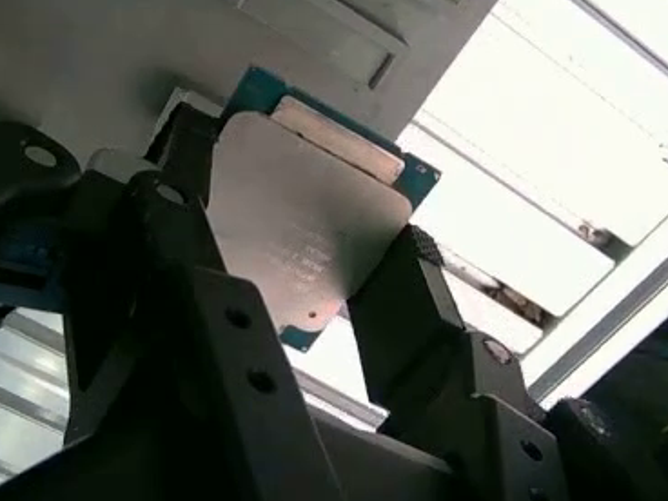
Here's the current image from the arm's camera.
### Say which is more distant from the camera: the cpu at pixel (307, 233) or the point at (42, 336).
The point at (42, 336)

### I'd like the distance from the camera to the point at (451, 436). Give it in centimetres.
~10.7 cm

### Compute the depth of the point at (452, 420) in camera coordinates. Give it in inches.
~4.3 in

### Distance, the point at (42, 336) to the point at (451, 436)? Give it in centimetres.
~22.5 cm

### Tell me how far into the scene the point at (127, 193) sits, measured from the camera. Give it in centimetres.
~10.8 cm

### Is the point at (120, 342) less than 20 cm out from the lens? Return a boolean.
True

